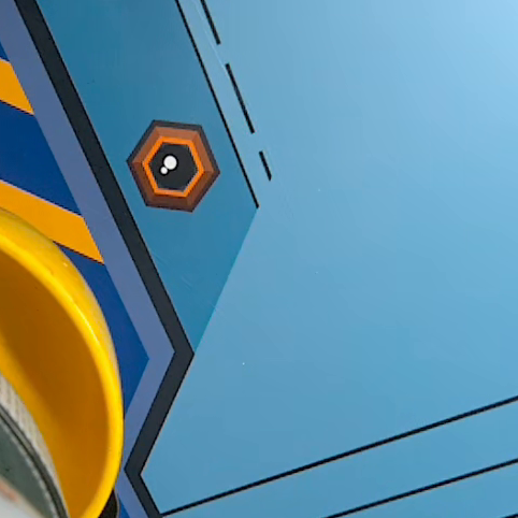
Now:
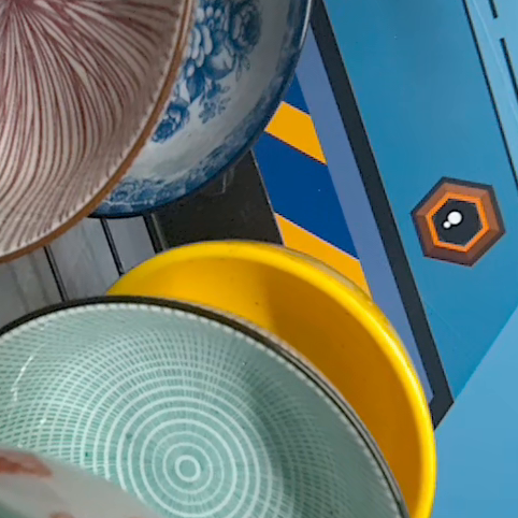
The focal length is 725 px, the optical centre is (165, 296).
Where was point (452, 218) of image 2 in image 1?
[168, 163]
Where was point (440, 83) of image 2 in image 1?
[140, 18]
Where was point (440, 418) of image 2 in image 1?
[182, 373]
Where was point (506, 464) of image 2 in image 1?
[249, 410]
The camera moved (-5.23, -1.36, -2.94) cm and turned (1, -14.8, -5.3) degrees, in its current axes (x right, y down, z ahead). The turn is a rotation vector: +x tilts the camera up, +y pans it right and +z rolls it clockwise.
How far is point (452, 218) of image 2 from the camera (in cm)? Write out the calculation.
Match in image 1: (168, 163)
Lens distortion: small, but non-square pixels can throw off triangulation
Depth ≈ 39.4 cm
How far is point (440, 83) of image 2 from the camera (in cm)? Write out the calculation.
Match in image 1: (140, 18)
Lens distortion: small, but non-square pixels can throw off triangulation
Depth ≈ 37.5 cm
